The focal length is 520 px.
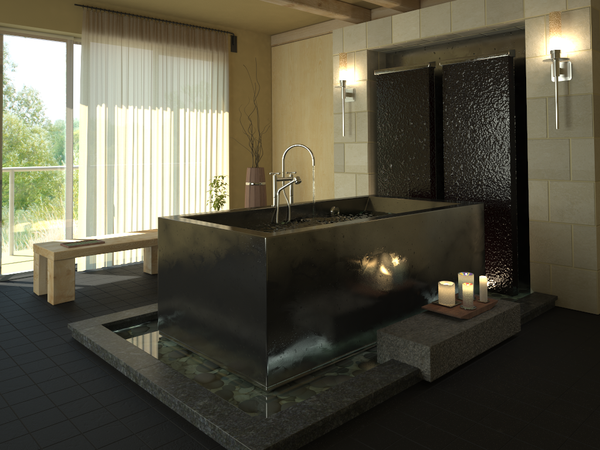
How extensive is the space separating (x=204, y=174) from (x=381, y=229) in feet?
10.7

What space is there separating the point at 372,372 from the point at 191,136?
3834 mm

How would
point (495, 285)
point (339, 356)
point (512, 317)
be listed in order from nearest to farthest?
point (339, 356)
point (512, 317)
point (495, 285)

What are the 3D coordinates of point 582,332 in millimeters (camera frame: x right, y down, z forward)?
(1816, 741, 3337)

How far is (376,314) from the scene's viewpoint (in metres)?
3.09

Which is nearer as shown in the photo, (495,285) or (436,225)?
(436,225)

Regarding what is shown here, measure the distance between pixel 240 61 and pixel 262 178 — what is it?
62.1 inches

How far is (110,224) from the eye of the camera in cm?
518

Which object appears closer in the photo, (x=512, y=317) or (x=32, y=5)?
(x=512, y=317)

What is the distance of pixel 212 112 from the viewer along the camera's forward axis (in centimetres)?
585

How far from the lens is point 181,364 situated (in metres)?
2.90

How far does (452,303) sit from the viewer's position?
3123 millimetres

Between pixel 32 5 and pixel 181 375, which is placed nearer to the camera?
pixel 181 375

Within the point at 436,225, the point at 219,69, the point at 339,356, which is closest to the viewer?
the point at 339,356

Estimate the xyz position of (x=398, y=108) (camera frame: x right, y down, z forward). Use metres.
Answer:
(0.90, -0.99, 4.71)

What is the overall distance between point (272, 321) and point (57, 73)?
369 cm

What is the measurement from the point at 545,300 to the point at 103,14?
15.0 ft

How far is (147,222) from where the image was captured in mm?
5473

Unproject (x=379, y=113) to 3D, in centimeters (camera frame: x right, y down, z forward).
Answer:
(75, -97, 487)

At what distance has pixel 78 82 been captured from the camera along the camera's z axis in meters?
5.06

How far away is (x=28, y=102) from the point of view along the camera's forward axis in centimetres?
475

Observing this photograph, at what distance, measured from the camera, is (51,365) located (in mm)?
2917

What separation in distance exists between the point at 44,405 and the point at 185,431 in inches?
29.4
